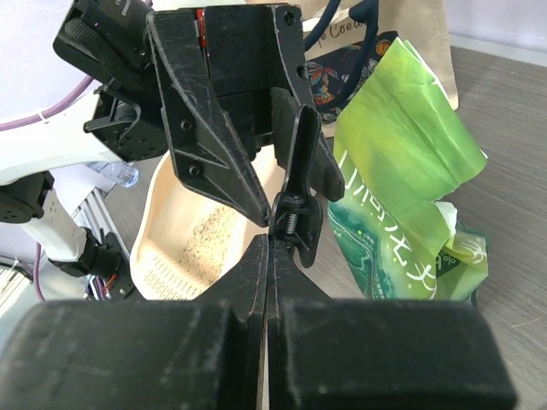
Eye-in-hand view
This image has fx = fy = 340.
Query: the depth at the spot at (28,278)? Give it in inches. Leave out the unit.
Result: 36.1
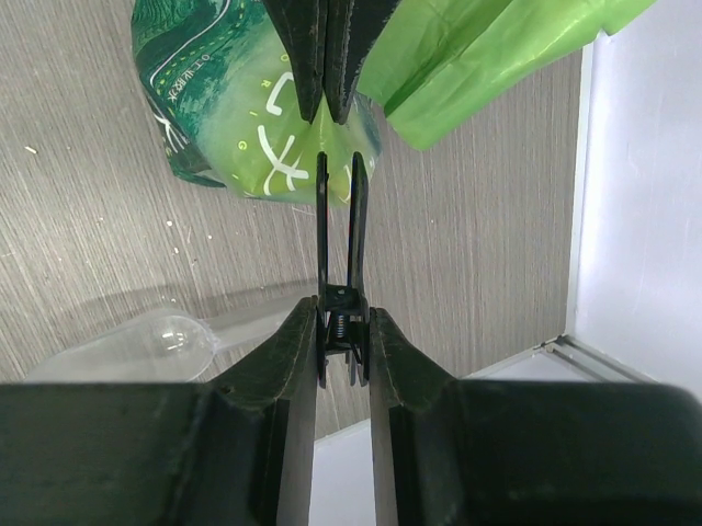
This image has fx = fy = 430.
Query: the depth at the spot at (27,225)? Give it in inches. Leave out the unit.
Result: 11.2
